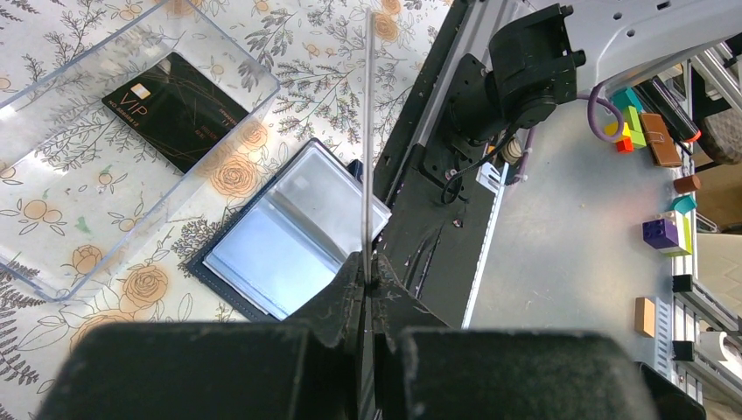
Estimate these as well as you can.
Would the black credit card at (171, 104) make it through a 10 cm-wide passage? Yes
If I'm looking through this camera, how far away is the black credit card at (171, 104)? ~29.5 cm
